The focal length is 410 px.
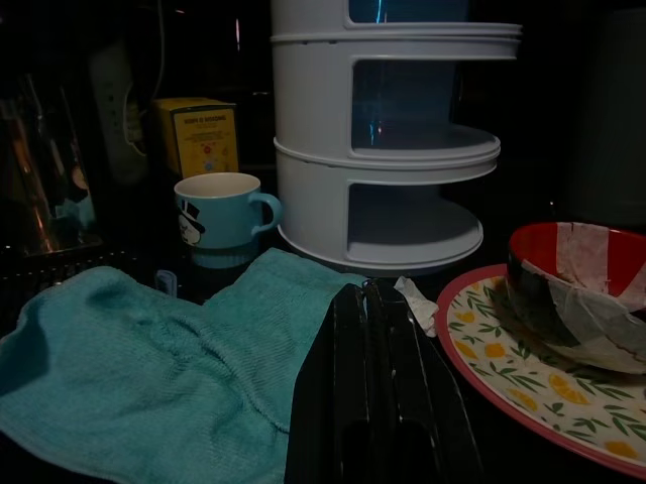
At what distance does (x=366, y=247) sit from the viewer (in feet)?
1.341

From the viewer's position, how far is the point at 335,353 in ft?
0.252

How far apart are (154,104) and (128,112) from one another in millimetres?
80

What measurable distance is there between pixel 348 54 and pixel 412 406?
0.989 feet

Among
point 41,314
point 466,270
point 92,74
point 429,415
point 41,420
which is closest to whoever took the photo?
point 429,415

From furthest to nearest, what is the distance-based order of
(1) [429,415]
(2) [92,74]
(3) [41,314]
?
(2) [92,74] > (3) [41,314] > (1) [429,415]

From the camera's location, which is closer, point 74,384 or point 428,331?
point 74,384

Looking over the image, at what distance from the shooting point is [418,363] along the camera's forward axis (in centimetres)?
7.2

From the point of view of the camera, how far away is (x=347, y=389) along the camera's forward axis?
6.8cm

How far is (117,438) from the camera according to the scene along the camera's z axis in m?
0.211

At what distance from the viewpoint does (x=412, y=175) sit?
0.348 meters

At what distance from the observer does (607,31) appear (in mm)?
447

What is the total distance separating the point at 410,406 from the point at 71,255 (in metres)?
0.362

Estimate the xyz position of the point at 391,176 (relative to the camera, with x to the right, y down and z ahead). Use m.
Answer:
(0.055, -0.054, 0.348)

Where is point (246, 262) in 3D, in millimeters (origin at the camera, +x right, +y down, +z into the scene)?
(-79, 22, 408)

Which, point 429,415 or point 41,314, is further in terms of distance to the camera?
point 41,314

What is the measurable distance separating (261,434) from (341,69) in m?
0.263

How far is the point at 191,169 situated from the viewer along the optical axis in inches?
17.01

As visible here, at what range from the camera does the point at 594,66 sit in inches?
18.41

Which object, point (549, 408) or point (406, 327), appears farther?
point (549, 408)

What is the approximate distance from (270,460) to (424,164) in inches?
9.77

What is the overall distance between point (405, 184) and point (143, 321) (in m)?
0.226

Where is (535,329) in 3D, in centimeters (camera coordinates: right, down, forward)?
(13.3, 5.7, 26.1)
